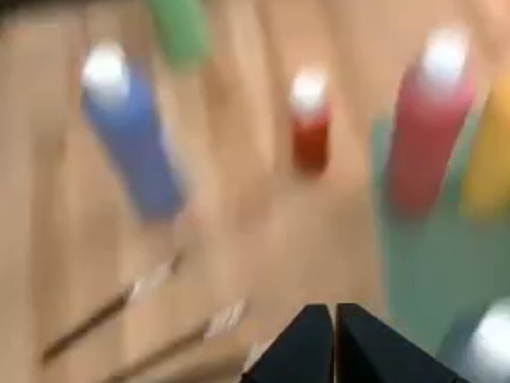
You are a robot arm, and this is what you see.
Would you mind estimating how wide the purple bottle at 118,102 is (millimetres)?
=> Approx. 42 millimetres
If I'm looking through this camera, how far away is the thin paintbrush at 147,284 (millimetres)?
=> Approx. 487 millimetres
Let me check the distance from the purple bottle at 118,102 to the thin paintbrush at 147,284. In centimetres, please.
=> Approx. 15.8 centimetres
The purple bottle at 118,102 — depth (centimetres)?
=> Approx. 39.8 centimetres
